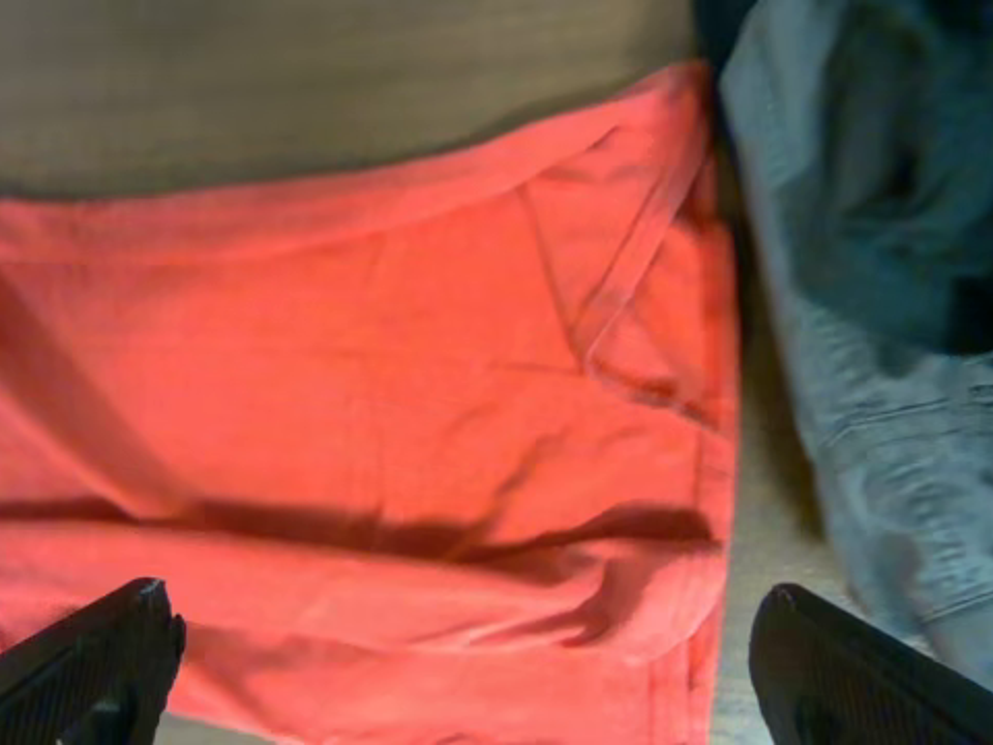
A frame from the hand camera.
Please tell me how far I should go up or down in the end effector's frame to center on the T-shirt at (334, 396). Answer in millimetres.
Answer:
In the gripper's own frame, the vertical correction needed to align with the T-shirt at (334, 396) is 76 mm down.
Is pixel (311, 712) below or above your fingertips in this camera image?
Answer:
Pixel (311, 712) appears below the fingertips in the camera image.
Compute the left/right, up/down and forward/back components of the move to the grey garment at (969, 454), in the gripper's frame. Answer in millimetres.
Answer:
You'd move 161 mm right, 41 mm down and 111 mm forward.
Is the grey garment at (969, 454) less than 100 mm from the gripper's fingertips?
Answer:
No
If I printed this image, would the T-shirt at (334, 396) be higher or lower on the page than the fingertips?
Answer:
In the image, the T-shirt at (334, 396) appears higher than the fingertips.
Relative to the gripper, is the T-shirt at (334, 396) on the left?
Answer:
Yes
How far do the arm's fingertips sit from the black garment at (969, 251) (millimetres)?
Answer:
Close to 206 mm.
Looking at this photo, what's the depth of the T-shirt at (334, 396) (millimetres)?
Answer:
Estimated at 327 mm.
